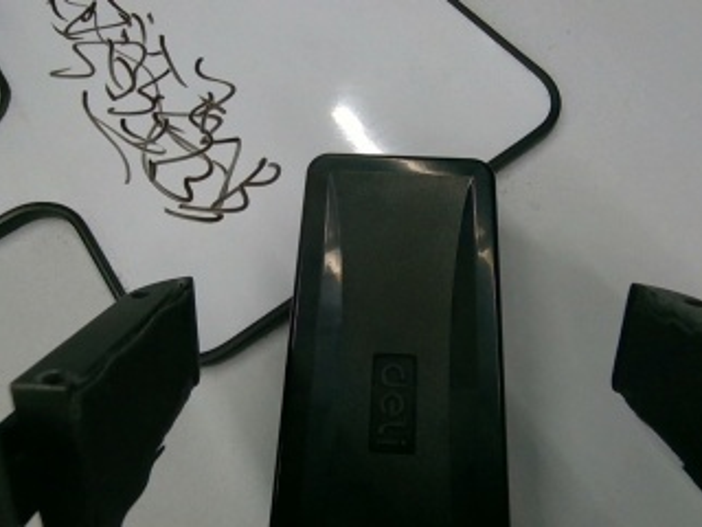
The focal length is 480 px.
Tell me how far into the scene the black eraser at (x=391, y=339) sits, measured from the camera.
Its depth is about 10.8 centimeters.
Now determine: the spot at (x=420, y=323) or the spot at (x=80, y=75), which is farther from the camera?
The spot at (x=80, y=75).
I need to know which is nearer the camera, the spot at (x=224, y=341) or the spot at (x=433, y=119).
The spot at (x=224, y=341) is nearer.
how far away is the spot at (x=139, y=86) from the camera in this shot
Estimated at 17.7 centimeters.
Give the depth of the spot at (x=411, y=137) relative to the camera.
It's roughly 16.1 centimeters from the lens.
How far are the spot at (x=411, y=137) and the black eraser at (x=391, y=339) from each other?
roughly 8.0 centimeters
